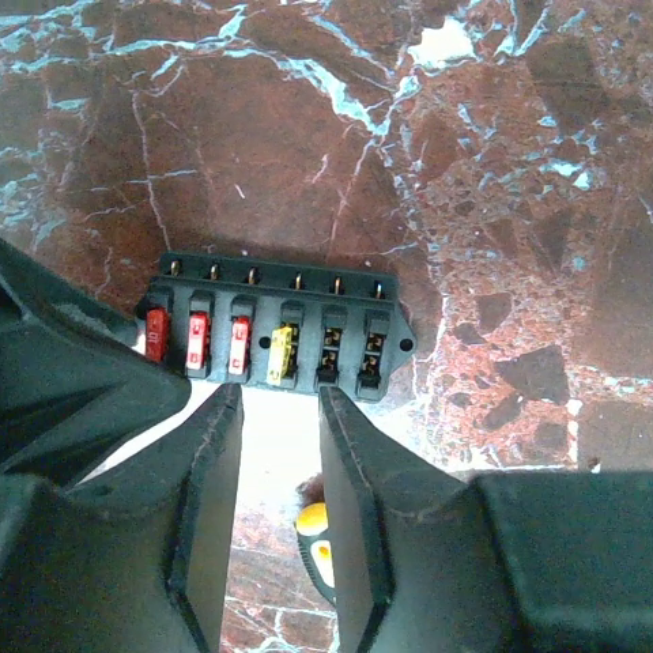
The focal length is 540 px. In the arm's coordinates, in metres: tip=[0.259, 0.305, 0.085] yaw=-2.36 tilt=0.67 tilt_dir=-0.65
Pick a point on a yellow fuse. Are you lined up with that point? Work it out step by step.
Yellow fuse: at (282, 339)
Going straight down, the gripper lands at: (285, 349)
Offset right in the picture: about -0.001 m
Offset up in the picture: about 0.004 m
Picture right, in the arm's axes = (cos(yaw), sin(yaw)) = (cos(-2.36), sin(-2.36)) = (-0.710, -0.704)
Picture up, in the arm's axes = (-sin(yaw), cos(yaw)) = (0.704, -0.710)
Move = offset right * picture right + offset up * picture up = -0.001 * (-0.710, -0.704) + 0.004 * (0.704, -0.710) = (0.004, -0.002) m
Target = tip + move = (0.259, 0.305) + (0.004, -0.002) = (0.263, 0.303) m
Length of the move = sqrt(0.004^2 + (-0.002)^2) = 0.004 m
Lined up (within 0.02 m)? 0.004 < 0.02, so yes
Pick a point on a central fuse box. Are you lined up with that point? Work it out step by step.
Central fuse box: at (245, 320)
Going straight down, the gripper lands at: (285, 349)
Offset right in the picture: about -0.014 m
Offset up in the picture: about 0.011 m
Picture right, in the arm's axes = (cos(yaw), sin(yaw)) = (cos(-2.36), sin(-2.36)) = (-0.710, -0.704)
Picture up, in the arm's axes = (-sin(yaw), cos(yaw)) = (0.704, -0.710)
Move = offset right * picture right + offset up * picture up = -0.014 * (-0.710, -0.704) + 0.011 * (0.704, -0.710) = (0.018, 0.002) m
Target = tip + move = (0.259, 0.305) + (0.018, 0.002) = (0.277, 0.307) m
Length of the move = sqrt(0.018^2 + 0.002^2) = 0.018 m
Lined up (within 0.02 m)? 0.018 < 0.02, so yes
